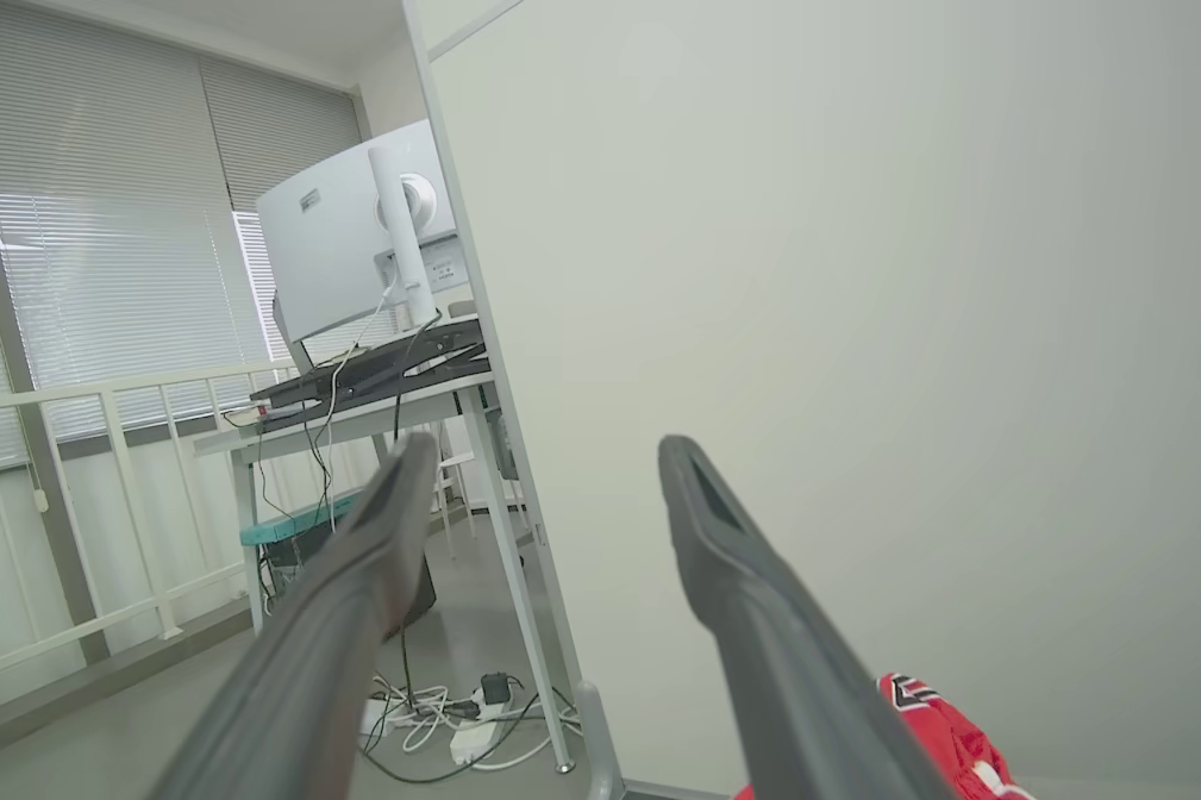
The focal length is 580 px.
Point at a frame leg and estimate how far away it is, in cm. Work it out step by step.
Location: (470, 391)
Opposite edges: (466, 388), (567, 771)
Apparent size = √((567 − 466)² + (771 − 388)²) = 396 px
Real size ≈ 74.8 cm
Depth = focal length × real size / apparent size = 580 × 74.8 / 396 = 109.6 cm
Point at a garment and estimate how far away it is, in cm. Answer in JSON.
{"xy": [977, 777], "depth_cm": 34.8}
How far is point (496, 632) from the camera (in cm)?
178.2
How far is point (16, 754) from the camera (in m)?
1.751
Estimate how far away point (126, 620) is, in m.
2.219
